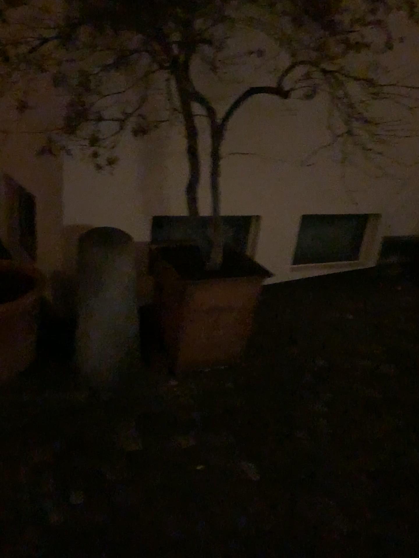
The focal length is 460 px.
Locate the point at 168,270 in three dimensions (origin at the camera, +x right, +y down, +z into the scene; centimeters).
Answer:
(-21, -1, 236)

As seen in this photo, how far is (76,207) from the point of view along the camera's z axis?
8.11ft

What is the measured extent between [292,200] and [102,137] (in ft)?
5.23

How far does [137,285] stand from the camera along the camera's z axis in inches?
88.4

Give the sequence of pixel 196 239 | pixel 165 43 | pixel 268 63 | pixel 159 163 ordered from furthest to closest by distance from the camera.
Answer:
pixel 196 239, pixel 159 163, pixel 268 63, pixel 165 43

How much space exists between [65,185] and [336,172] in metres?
1.78

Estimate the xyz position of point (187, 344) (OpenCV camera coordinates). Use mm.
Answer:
(-104, 355, 2299)

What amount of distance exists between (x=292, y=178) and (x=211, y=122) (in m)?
1.05

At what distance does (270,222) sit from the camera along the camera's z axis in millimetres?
3082

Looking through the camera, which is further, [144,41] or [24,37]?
[144,41]

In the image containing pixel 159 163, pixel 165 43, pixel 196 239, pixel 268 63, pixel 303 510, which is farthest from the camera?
pixel 196 239

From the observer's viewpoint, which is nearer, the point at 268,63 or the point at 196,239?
the point at 268,63

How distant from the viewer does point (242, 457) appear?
1.92m

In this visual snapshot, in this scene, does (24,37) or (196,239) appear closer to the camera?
(24,37)

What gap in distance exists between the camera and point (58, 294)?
8.50 ft

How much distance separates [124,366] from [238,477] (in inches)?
32.4

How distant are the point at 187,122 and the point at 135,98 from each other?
10.7 inches

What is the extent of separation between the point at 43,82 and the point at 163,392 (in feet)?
4.90

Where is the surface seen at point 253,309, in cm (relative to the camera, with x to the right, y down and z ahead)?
(28, 23, 291)

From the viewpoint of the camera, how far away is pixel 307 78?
2.10m

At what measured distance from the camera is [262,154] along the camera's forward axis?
2783mm

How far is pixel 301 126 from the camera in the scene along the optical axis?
2.83 m

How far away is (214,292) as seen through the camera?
2.24 metres
